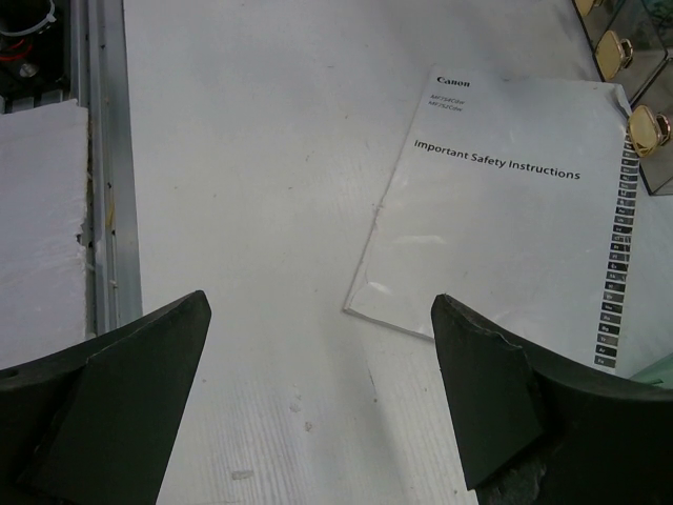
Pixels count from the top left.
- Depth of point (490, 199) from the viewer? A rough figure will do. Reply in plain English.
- It's about 13 inches away.
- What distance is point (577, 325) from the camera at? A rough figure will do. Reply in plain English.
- Somewhere near 11 inches.
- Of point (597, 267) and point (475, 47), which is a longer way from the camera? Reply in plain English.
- The more distant is point (475, 47).
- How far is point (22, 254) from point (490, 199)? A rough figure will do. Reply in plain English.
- 15 inches
